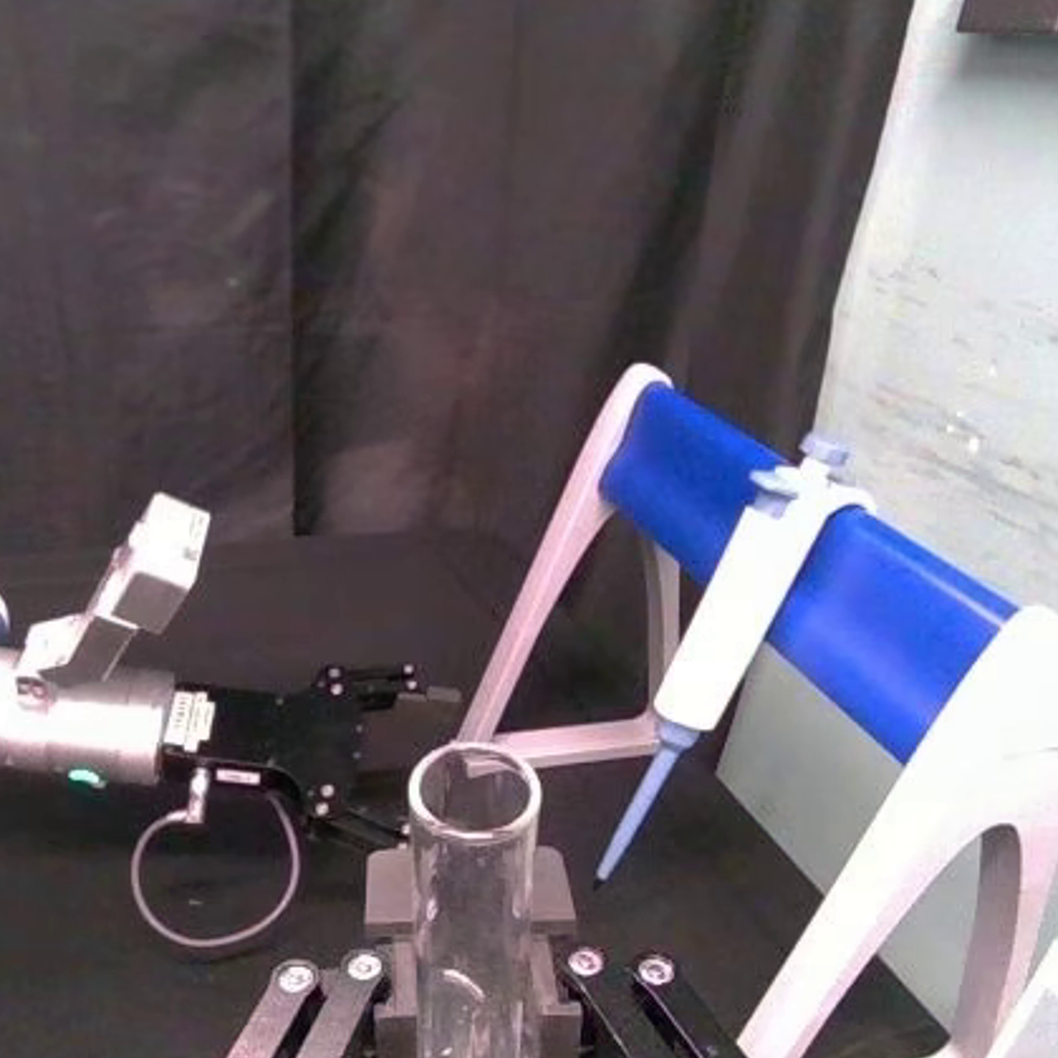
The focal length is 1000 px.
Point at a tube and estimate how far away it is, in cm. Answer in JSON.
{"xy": [473, 852], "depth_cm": 12.6}
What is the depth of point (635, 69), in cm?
80.0
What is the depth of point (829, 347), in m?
0.893
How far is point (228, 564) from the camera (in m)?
0.872
